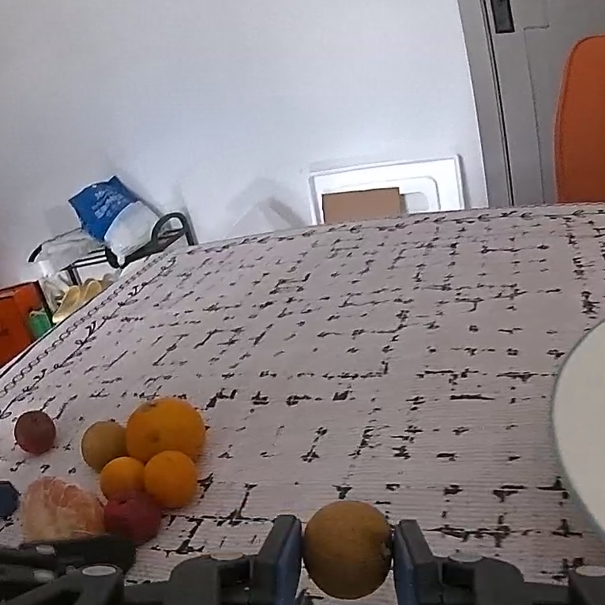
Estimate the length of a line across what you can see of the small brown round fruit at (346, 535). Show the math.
Actual size ≈ 2.2 cm
Edge pixels: (345, 598), (347, 501)
Size in the image = √((347 − 345)² + (598 − 501)²) = 97 px
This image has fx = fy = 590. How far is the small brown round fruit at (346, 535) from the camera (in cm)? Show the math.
Depth = focal length × actual size / size in the image = 590 × 2.2 / 97 = 13.4 cm
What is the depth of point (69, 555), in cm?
19.5
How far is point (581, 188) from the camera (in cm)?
61.6
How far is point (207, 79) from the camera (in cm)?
163.7
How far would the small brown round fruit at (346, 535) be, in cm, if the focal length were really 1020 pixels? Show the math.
Depth = focal length × actual size / size in the image = 1020 × 2.2 / 97 = 23.1 cm
